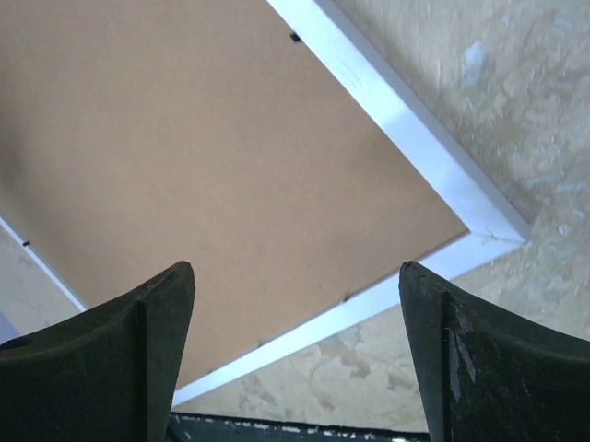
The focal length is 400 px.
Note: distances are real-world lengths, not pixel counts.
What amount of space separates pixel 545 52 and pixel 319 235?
130 millimetres

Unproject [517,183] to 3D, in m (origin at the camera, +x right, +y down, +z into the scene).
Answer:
(0.092, -0.015, 0.163)

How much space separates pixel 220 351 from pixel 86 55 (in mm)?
244

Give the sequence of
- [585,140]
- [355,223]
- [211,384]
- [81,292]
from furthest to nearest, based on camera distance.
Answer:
1. [81,292]
2. [211,384]
3. [355,223]
4. [585,140]

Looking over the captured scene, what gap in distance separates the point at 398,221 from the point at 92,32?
207mm

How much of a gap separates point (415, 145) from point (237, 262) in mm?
150

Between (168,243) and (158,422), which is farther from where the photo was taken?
(168,243)

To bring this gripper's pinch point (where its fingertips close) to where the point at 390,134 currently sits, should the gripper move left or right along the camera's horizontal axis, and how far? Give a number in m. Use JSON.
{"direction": "right", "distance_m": 0.040}

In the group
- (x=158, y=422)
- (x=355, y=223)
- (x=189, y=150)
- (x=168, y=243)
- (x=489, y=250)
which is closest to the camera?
(x=158, y=422)

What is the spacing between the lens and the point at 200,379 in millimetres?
394

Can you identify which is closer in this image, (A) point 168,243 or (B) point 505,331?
(B) point 505,331

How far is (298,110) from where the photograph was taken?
189 mm

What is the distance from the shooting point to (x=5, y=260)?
21.91 inches

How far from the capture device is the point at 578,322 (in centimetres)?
17.7

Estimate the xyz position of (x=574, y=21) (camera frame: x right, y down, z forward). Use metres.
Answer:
(0.092, -0.066, 0.130)

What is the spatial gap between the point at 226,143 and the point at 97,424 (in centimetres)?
16.7

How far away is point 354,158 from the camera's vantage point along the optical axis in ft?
0.612

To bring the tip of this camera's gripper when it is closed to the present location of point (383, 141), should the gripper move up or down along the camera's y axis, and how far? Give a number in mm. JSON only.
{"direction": "up", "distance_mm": 52}

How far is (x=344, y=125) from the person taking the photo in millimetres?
181

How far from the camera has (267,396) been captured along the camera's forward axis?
1.176ft

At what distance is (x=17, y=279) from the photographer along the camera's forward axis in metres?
0.571

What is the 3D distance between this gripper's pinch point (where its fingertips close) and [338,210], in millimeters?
65

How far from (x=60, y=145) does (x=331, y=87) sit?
9.65 inches

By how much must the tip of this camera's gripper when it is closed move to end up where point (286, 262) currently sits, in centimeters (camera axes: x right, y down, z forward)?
(-0.6, 0.8, 9.6)

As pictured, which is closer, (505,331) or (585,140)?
(505,331)

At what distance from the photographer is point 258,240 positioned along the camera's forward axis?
0.248m

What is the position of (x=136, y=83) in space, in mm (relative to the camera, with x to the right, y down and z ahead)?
(-93, -81, 237)
